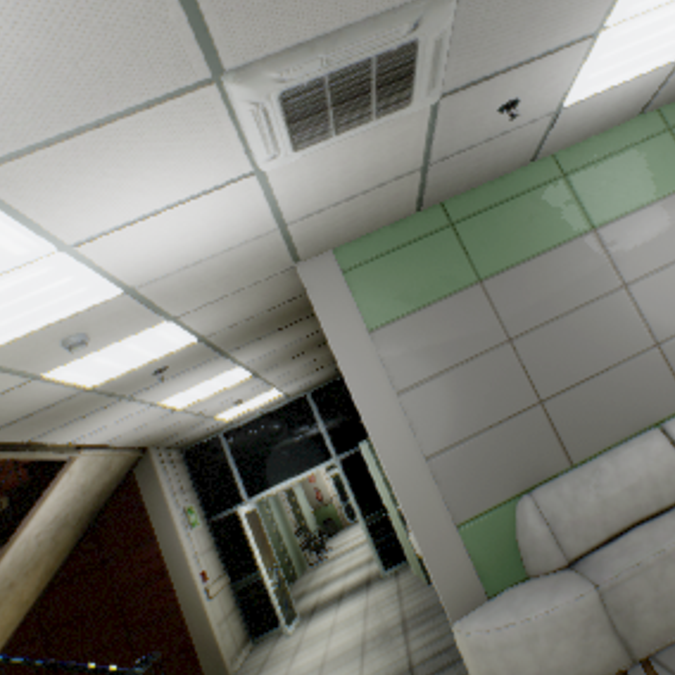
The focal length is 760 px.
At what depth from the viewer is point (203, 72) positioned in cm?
278

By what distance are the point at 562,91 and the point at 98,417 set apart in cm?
567

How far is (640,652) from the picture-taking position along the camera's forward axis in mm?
4483

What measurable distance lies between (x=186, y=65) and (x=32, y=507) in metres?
7.37

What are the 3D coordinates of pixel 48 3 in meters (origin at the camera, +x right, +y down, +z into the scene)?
(-0.82, -0.96, 2.14)

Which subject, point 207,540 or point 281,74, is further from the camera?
point 207,540

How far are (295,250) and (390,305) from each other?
84 centimetres

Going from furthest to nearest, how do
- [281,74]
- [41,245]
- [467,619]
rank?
1. [467,619]
2. [41,245]
3. [281,74]

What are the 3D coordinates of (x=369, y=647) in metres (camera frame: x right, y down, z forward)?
(0.41, 3.27, 8.89)

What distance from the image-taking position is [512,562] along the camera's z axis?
544 cm

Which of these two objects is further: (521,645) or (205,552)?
(205,552)

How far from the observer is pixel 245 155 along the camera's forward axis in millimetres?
3616

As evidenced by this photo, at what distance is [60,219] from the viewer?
3507 mm

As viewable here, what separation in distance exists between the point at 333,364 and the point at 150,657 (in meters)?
4.89

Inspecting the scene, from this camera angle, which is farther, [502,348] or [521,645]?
[502,348]

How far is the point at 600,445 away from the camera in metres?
5.51

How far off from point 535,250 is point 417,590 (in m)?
6.33

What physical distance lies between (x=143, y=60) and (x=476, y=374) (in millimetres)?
3698

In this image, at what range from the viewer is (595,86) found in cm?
468

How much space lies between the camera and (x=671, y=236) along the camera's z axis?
5.68 metres

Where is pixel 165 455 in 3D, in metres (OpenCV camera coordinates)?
(-2.58, 1.70, 12.58)

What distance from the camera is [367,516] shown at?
1334 centimetres

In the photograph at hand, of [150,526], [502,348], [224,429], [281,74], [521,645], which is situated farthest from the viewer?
[224,429]
